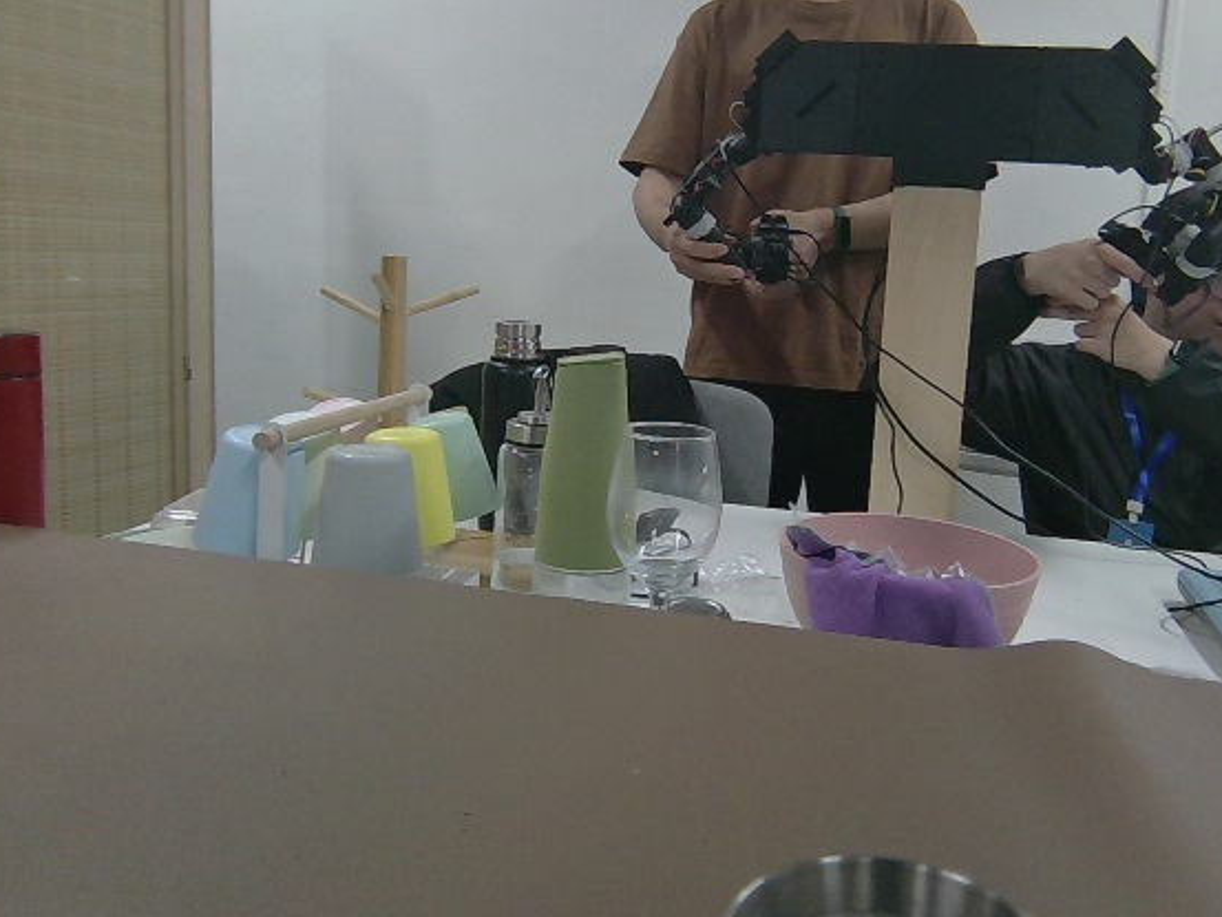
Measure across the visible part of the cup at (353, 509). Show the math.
Physical span: about 6.2 cm
Opposite edges: (319, 509), (414, 509)
Span in pixels = 414 - 319 = 95 px
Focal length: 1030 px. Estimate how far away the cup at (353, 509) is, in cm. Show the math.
Distance from the camera = focal length * physical span / span in pixels = 1030 * 6.2 / 95 = 67.2 cm
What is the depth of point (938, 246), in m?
1.12
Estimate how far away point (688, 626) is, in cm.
57.1
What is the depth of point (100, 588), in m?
0.57
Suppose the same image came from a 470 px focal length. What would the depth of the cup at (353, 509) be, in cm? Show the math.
Distance from the camera = focal length * physical span / span in pixels = 470 * 6.2 / 95 = 30.7 cm
